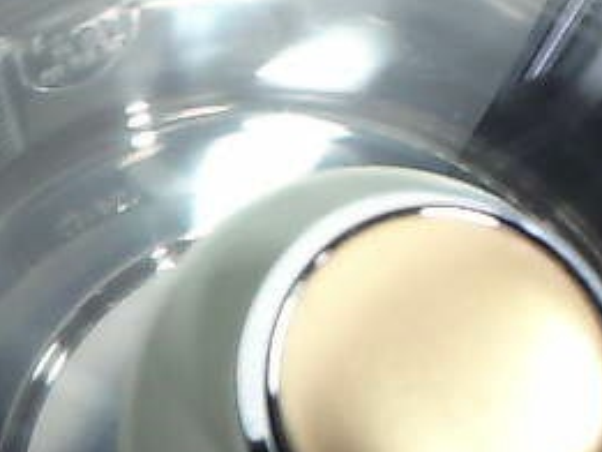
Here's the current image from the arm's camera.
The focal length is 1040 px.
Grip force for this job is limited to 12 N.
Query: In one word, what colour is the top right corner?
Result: Black
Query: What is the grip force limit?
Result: The grip force limit is 12 N.
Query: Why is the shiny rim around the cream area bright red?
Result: The rim isn't red; it is silvery.
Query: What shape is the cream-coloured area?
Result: The cream-coloured area is round.
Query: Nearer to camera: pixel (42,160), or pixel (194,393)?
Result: Pixel (194,393).
